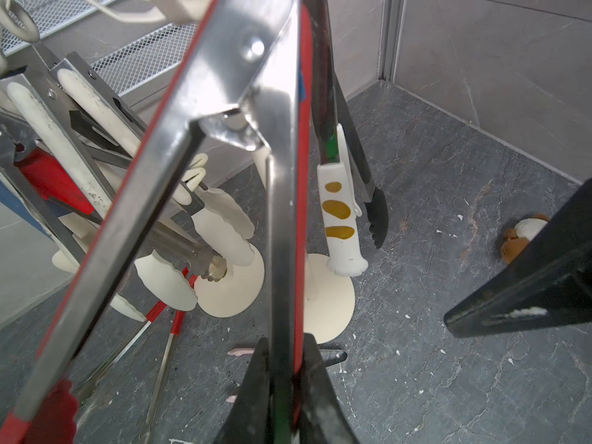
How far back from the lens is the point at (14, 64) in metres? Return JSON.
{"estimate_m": 0.133}
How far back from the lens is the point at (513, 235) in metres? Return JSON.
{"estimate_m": 0.399}
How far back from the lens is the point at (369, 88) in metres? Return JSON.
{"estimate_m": 0.657}
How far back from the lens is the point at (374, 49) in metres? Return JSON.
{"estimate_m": 0.622}
